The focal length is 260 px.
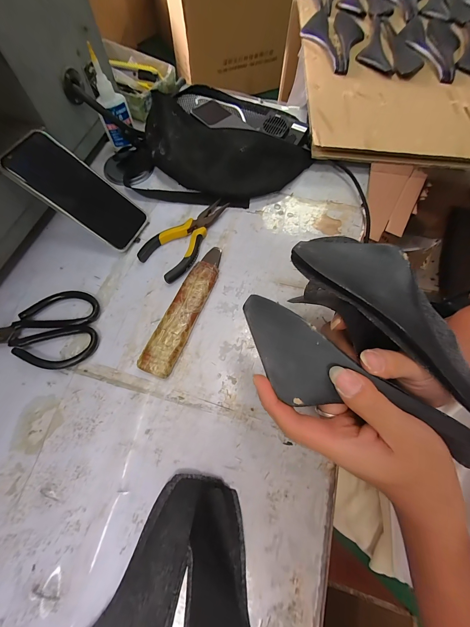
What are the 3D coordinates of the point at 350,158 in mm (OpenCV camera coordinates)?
(189, -254, 424)

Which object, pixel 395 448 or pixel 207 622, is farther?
pixel 207 622

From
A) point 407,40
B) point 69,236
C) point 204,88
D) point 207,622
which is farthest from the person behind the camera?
point 407,40

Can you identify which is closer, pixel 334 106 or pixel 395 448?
pixel 395 448

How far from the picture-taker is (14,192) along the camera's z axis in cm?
32.8

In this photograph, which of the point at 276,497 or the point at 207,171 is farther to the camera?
the point at 207,171

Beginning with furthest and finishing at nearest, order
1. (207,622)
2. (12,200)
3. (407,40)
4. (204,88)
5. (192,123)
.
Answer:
(407,40) > (204,88) > (192,123) > (12,200) > (207,622)

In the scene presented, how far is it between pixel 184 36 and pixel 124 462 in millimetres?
2125

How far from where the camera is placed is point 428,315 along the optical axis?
0.224m

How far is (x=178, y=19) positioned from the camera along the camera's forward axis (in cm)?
146.2

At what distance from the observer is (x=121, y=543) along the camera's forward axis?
0.810 ft

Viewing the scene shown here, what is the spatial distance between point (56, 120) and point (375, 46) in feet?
2.263

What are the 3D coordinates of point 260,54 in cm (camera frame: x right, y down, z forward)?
(16.1, -163.0, 163.0)

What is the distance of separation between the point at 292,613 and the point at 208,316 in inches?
11.74

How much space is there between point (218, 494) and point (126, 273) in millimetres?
292

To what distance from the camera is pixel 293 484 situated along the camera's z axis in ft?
0.879

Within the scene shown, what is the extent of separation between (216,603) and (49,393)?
0.869 feet

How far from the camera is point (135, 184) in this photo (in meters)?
0.427

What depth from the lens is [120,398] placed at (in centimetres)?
29.8

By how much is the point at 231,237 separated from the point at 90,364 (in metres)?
0.257

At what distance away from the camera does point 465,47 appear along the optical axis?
0.567 m

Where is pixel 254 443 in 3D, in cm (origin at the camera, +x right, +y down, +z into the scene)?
(2.2, 14.2, 28.3)

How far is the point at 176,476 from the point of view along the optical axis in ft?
0.868
